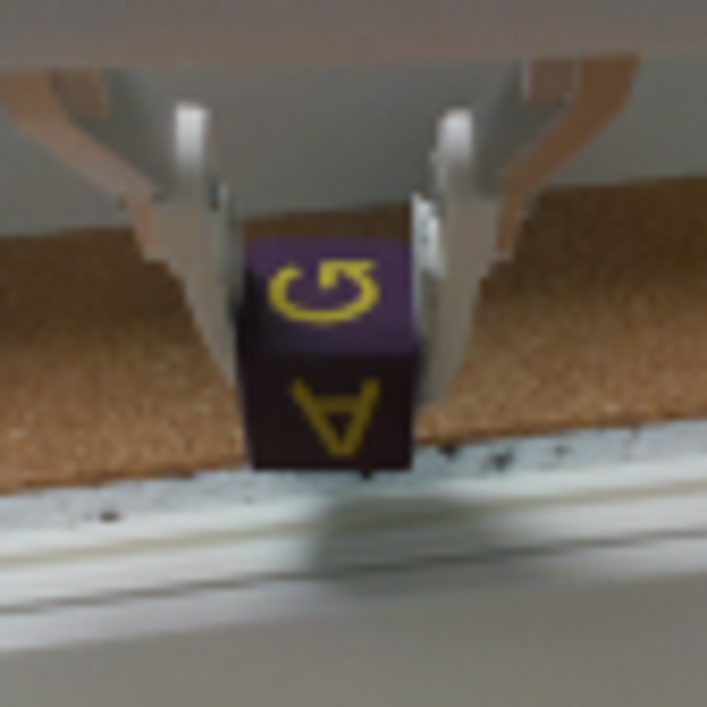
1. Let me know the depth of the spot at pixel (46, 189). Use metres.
0.452 m.
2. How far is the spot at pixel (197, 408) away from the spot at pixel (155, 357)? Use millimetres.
47 mm.
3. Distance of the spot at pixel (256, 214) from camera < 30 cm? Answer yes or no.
No.
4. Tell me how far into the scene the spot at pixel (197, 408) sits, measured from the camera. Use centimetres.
24.8 cm.
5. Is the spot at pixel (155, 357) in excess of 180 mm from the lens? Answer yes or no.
Yes.
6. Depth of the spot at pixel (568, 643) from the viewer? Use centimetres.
18.7 cm.
